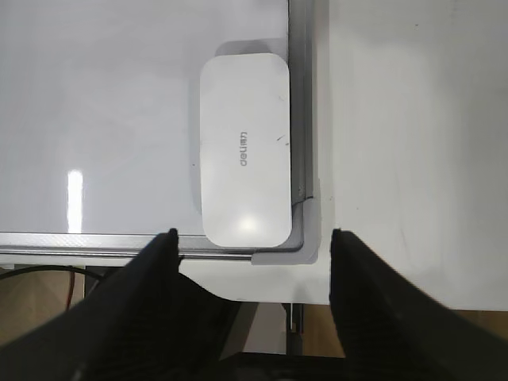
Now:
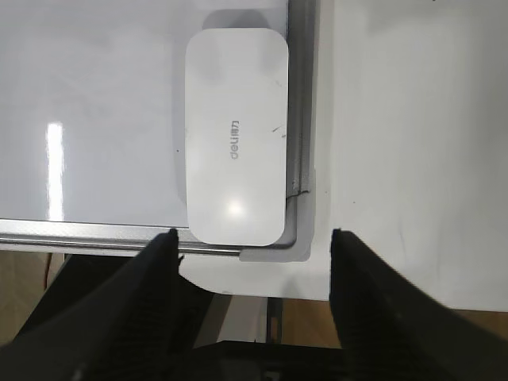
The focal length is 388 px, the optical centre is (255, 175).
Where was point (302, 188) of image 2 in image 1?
[307, 194]
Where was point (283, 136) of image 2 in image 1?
[287, 144]
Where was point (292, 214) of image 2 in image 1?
[299, 219]
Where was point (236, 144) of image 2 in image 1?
[244, 152]
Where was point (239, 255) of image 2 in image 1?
[251, 259]
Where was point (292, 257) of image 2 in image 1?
[300, 260]
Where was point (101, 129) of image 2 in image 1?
[125, 149]
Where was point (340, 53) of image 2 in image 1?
[336, 73]
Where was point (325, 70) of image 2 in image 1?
[323, 88]
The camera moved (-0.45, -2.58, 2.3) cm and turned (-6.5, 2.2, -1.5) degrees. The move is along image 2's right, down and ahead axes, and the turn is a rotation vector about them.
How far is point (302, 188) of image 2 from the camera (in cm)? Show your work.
In image 1: (307, 194)
Lens distortion: small
Corrected for the turn = (307, 194) rotated by (6.5, -2.2, 1.5) degrees = (292, 151)
Shift in y = 151 - 188 = -37 px
Pixels from centre = 151 - 175 = -24 px
Depth = (focal length · move down - pixels from centre · move ahead) / shift = (388 · (-2.58) - (-24) · 2.3) / (-37) = (-1001.04 - (-55.2)) / (-37) = -945.84 / (-37) = 25.6 cm
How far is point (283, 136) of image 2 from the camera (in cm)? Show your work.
In image 1: (287, 144)
Lens distortion: small
Corrected for the turn = (287, 144) rotated by (6.5, -2.2, 1.5) degrees = (274, 100)
Shift in y = 100 - 136 = -36 px
Pixels from centre = 100 - 175 = -75 px
Depth = (focal length · move down - pixels from centre · move ahead) / shift = (388 · (-2.58) - (-75) · 2.3) / (-36) = (-1001.04 - (-172.5)) / (-36) = -828.54 / (-36) = 23.0 cm
